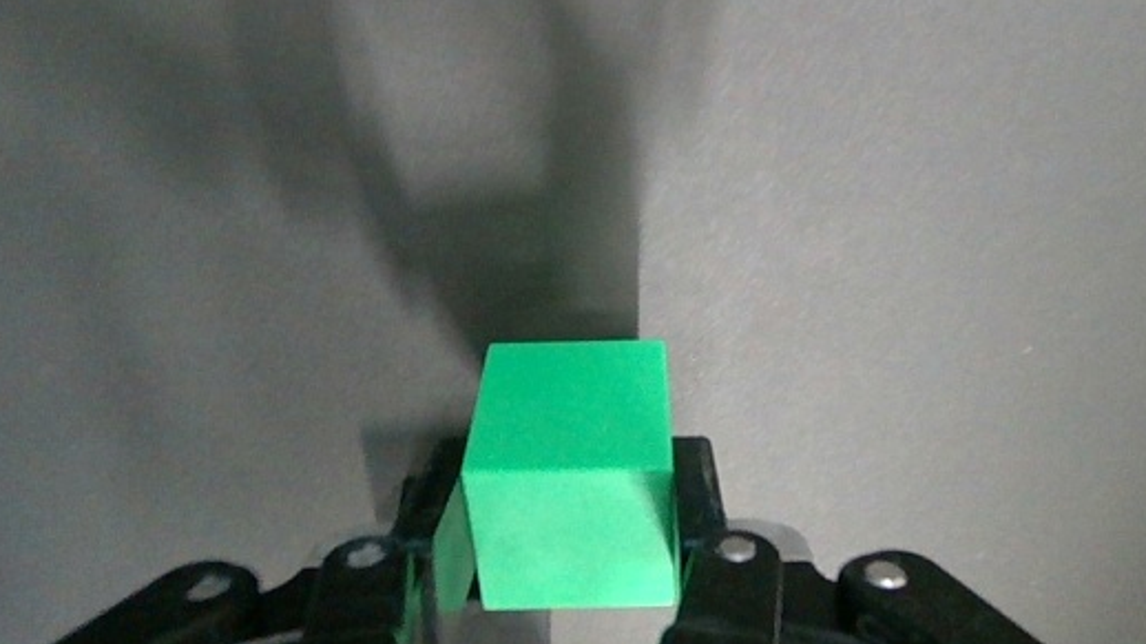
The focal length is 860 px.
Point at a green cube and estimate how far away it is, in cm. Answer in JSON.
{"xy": [569, 468], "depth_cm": 14.1}
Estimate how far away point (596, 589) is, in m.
0.15
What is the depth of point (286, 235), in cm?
16.7
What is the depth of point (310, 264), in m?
0.17
